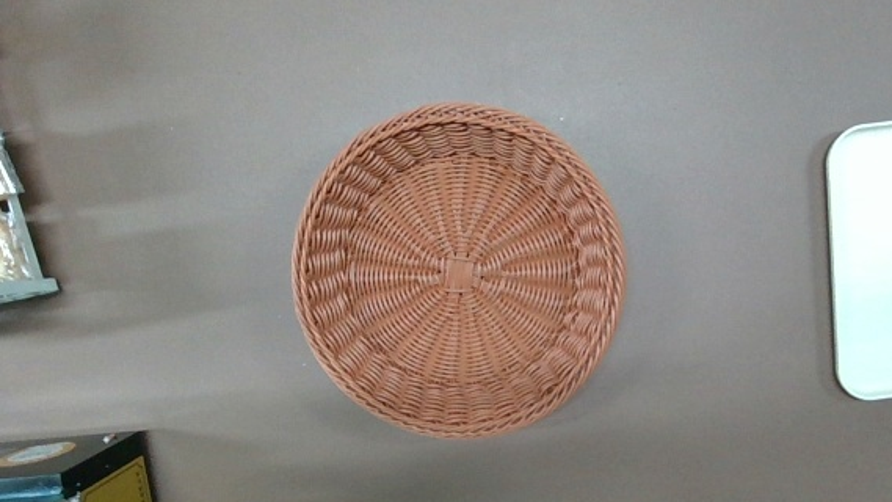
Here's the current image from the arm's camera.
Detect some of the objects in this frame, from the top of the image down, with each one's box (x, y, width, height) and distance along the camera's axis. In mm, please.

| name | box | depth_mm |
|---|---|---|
| round wicker basket | [293, 104, 331, 334] | 577 |
| light blue lantern | [0, 133, 58, 171] | 567 |

